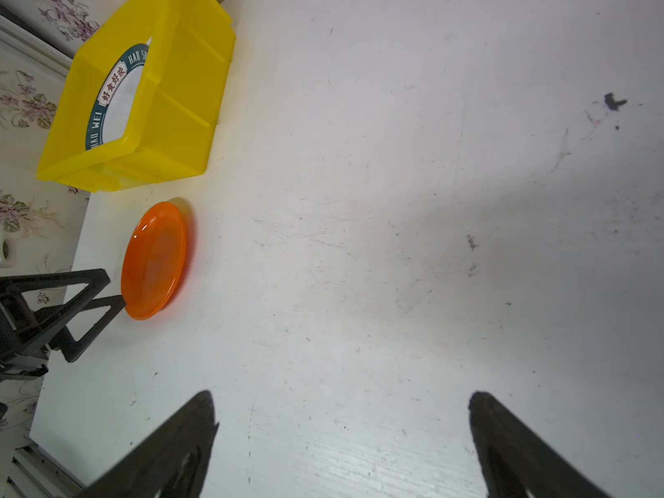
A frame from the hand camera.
Is the spot at x=167, y=345 or is the spot at x=360, y=112 the farther one from the camera?
spot at x=167, y=345
I'd like the distance from the camera to the spot at x=555, y=327. Use centimetres.
15.5
whats closer to the camera the spot at x=208, y=62 or the spot at x=419, y=137
spot at x=419, y=137
What depth does the camera see the spot at x=534, y=171 at, in centimetres?
17.6
